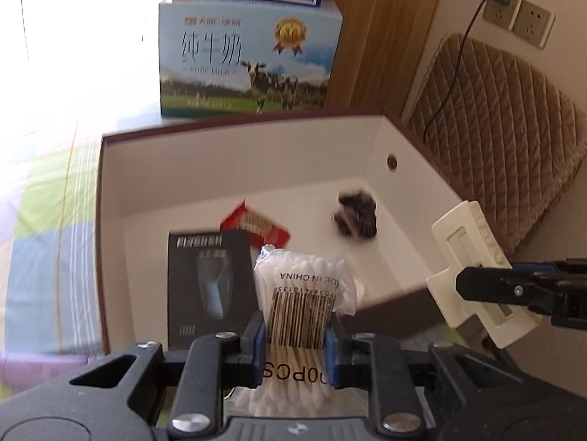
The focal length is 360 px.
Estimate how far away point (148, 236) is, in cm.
39.1
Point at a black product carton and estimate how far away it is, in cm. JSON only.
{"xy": [203, 282], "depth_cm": 30.9}
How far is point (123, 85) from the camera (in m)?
0.641
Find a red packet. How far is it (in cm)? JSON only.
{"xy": [256, 224], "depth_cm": 39.1}
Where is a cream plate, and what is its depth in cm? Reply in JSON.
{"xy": [447, 298], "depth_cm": 19.9}
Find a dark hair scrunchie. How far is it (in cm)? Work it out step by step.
Location: (355, 215)
Opposite edges: (354, 191), (354, 238)
Size in the image = 238 - 191 = 47 px
Physical size ≈ 5.7 cm
Depth = focal length · physical size / size in the image = 360 · 5.7 / 47 = 43.7 cm
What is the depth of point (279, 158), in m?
0.436
